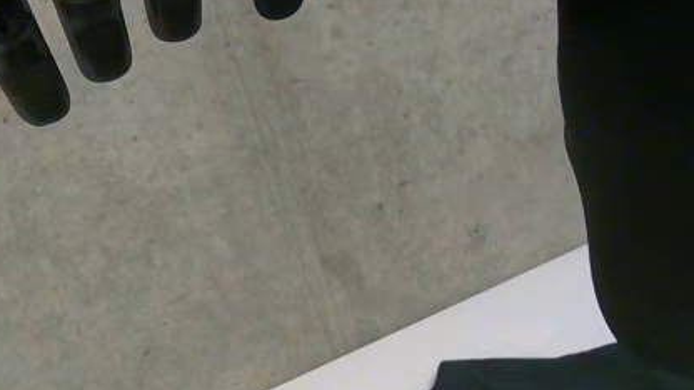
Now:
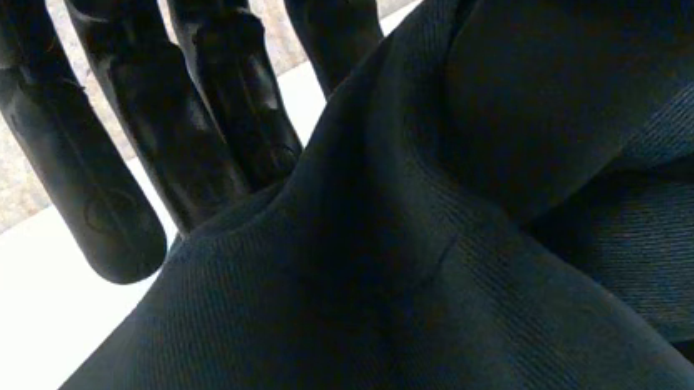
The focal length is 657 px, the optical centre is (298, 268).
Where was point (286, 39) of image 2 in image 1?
[330, 334]
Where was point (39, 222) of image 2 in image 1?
out of view
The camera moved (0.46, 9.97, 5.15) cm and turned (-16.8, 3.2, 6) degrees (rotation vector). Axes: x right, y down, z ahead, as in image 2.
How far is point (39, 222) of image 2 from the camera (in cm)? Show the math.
Match in image 1: out of view, so can't triangulate
Depth by eye: about 66.6 cm
